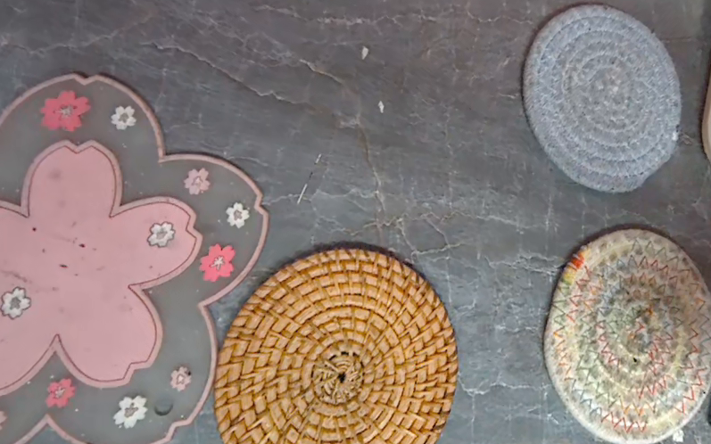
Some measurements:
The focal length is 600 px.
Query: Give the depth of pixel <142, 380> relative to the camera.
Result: Along the camera's viewing axis, pixel <142, 380> is 30.2 cm out.
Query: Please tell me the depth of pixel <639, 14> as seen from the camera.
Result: Pixel <639, 14> is at a depth of 34.4 cm.
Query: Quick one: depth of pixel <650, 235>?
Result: The camera is separated from pixel <650, 235> by 32.2 cm.
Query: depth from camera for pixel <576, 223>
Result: The z-distance from the camera to pixel <576, 223> is 32.6 cm.
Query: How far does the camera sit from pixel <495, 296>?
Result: Looking through the camera, pixel <495, 296> is about 31.8 cm away.
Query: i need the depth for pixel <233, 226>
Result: Pixel <233, 226> appears at a camera distance of 31.2 cm.
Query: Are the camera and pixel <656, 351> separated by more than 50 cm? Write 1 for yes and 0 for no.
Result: 0
